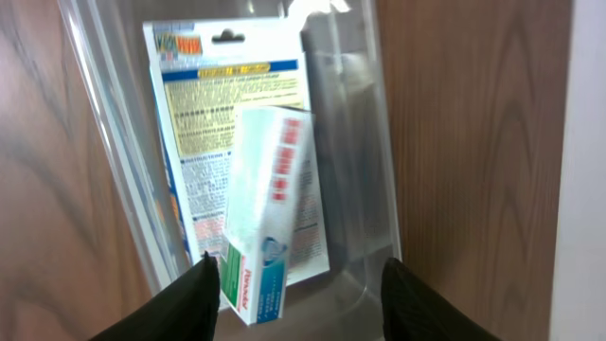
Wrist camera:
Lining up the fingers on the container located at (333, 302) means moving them 0.031 m right and 0.169 m down.
